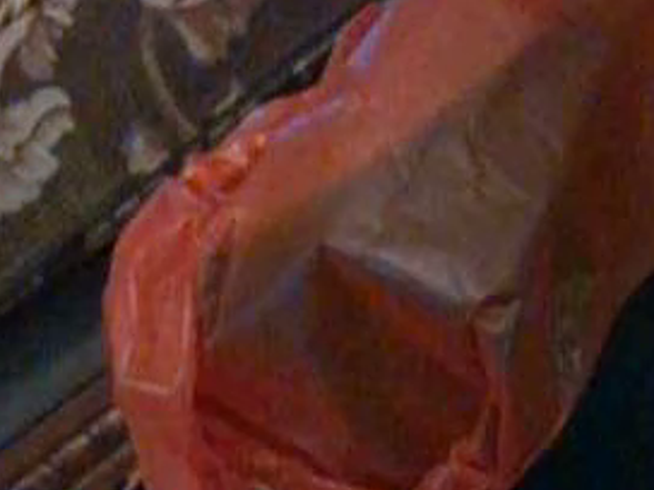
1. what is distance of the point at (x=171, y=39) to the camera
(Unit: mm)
747
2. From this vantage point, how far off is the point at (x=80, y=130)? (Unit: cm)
73.0
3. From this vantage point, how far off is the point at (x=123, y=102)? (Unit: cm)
73.8
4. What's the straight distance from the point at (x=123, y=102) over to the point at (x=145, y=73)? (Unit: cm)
2.7
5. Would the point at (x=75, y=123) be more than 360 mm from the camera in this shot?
Yes
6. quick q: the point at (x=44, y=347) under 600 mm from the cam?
No
